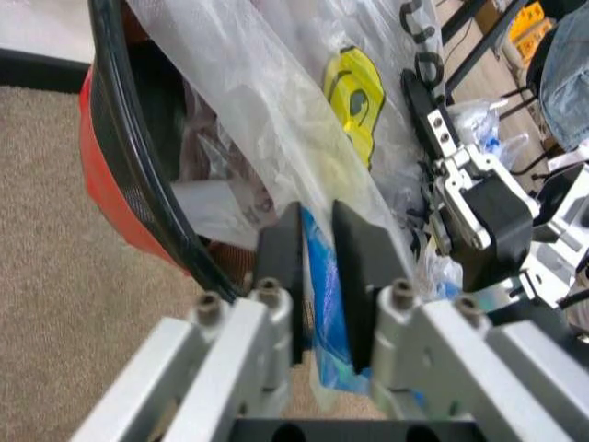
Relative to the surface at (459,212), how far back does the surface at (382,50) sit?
3.6 cm
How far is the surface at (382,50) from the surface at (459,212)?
11.0 cm
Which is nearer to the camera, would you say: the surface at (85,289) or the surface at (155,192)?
the surface at (155,192)
